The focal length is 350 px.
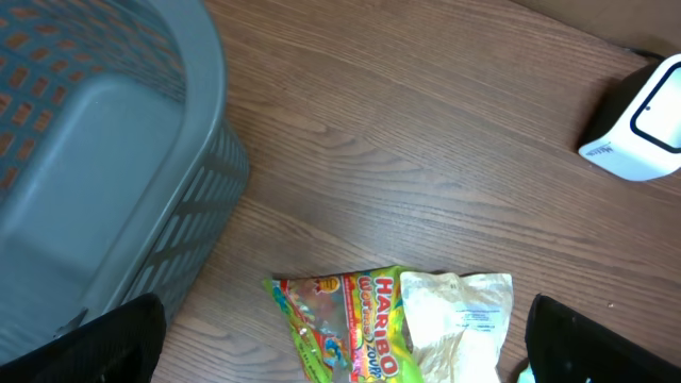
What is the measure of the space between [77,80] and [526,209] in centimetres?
57.9

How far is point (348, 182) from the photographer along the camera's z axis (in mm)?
438

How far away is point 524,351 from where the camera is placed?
8.8 centimetres

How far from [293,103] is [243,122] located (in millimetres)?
68

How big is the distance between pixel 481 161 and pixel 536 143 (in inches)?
3.05

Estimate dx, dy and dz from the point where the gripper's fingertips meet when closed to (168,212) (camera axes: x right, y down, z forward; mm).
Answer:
(-86, -24, 76)

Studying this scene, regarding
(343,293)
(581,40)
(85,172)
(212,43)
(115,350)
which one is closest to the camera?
(115,350)

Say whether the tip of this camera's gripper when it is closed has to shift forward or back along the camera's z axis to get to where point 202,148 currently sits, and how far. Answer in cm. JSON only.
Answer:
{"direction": "forward", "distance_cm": 7.4}

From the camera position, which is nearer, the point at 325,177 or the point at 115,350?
the point at 115,350

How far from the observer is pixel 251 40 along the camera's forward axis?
44.7 centimetres

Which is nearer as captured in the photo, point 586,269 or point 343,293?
point 343,293

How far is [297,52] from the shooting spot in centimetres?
44.7

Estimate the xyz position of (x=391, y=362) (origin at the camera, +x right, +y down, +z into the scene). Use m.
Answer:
(0.054, 0.188, 0.384)

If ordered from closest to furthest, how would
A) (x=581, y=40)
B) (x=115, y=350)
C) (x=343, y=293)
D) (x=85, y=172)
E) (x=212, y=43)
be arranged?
(x=115, y=350) < (x=212, y=43) < (x=343, y=293) < (x=85, y=172) < (x=581, y=40)

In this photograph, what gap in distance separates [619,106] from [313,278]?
41.7cm

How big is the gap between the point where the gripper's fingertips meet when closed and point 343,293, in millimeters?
313

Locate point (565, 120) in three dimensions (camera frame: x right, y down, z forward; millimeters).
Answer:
(291, -95, 448)

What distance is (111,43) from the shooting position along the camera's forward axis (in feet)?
1.099

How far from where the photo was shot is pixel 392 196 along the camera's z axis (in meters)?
0.438

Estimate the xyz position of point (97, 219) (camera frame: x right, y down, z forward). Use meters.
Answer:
(-0.300, 0.032, 0.419)

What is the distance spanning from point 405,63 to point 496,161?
0.172 meters

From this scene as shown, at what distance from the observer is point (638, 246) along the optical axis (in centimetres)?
44.0

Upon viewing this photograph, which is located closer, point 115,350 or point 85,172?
point 115,350

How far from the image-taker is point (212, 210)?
0.305m

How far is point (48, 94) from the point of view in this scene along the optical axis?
39.4 cm

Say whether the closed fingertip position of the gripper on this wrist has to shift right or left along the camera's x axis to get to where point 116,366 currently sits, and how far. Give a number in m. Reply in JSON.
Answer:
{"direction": "left", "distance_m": 0.050}

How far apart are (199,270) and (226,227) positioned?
0.061 metres
